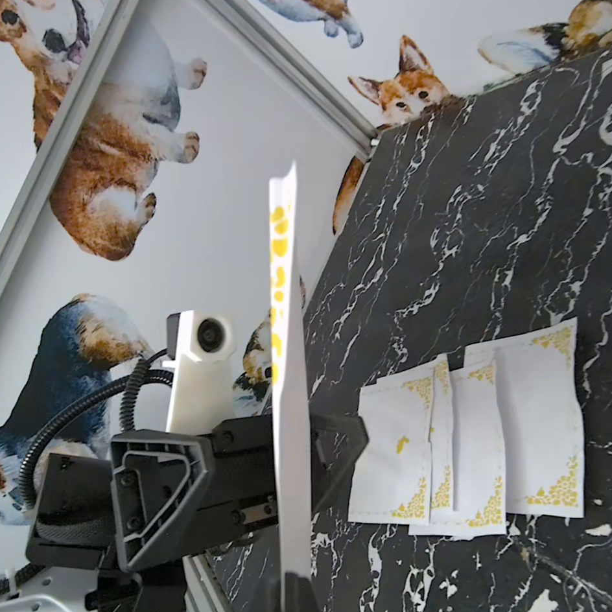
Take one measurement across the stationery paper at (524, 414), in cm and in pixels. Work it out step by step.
Physical size ≈ 14.1 cm
Edge pixels: (520, 335), (531, 514)
Size in pixels = √((531 − 520)² + (514 − 335)²) = 179 px
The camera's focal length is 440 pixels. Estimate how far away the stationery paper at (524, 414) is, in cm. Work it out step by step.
Depth = focal length × physical size / size in pixels = 440 × 14.1 / 179 = 34.7 cm
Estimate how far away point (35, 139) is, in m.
0.576
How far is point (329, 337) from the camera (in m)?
0.635
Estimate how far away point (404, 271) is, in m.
0.552
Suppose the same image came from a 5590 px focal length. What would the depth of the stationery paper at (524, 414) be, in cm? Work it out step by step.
Depth = focal length × physical size / size in pixels = 5590 × 14.1 / 179 = 440.3 cm
